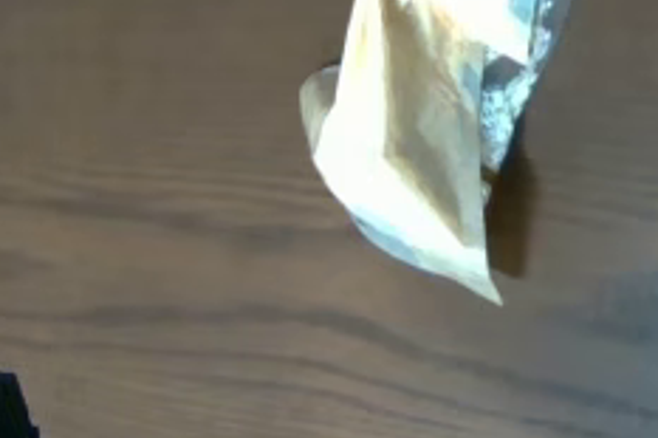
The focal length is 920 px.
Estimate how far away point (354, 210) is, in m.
0.40
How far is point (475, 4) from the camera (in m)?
0.39
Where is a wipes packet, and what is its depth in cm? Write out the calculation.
Location: (410, 111)
Endpoints: (353, 7), (545, 53)
Size in pixels = sqrt((545 - 353)^2 + (53 - 7)^2) = 197 px
Actual size ≈ 8.7 cm
Depth = focal length * actual size / size in pixels = 920 * 8.7 / 197 = 40.6 cm
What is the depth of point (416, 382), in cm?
43.4
